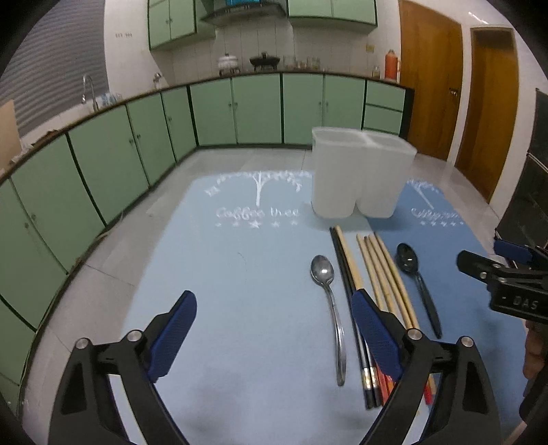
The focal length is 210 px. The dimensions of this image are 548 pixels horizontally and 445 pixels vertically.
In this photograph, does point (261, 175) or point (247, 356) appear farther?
point (261, 175)

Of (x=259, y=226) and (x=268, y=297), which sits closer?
(x=268, y=297)

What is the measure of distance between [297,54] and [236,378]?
99.11 inches

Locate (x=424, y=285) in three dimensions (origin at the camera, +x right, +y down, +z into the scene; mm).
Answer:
(188, 66, 207)

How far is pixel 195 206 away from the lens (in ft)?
1.150

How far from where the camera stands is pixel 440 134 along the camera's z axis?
1.785 meters

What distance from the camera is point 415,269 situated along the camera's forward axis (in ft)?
0.741

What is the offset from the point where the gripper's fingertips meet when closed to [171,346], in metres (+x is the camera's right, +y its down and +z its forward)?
(-0.045, 0.015, -0.056)

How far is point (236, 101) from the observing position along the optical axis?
1.678m

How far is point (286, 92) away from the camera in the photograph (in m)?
1.550

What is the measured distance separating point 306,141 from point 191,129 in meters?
1.182

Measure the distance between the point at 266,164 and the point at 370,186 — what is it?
1487 millimetres

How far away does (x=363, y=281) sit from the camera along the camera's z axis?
0.229 metres

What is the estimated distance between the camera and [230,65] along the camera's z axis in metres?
1.575

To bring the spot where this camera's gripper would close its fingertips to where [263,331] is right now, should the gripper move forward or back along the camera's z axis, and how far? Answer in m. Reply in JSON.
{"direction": "forward", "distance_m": 0.060}

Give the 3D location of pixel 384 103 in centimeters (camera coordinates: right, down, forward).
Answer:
(96.6, -113.0, 139.6)

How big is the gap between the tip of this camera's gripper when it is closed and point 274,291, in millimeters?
100

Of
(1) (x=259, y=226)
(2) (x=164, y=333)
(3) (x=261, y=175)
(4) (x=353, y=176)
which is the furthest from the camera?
(3) (x=261, y=175)

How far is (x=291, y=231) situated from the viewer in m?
0.297

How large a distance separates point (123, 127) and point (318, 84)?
1.561m

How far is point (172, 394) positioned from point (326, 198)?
1.014 feet

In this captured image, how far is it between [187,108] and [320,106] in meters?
1.290

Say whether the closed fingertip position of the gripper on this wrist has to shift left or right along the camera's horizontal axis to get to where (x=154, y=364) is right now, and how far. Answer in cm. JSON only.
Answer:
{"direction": "left", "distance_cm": 4.4}

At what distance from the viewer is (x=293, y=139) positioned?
6.087 ft

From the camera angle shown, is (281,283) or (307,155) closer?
(281,283)

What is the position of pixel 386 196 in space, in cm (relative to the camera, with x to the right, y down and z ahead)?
(17.2, -5.5, 28.5)

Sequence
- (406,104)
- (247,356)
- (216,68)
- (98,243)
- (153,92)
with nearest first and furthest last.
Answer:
(247,356)
(98,243)
(153,92)
(406,104)
(216,68)
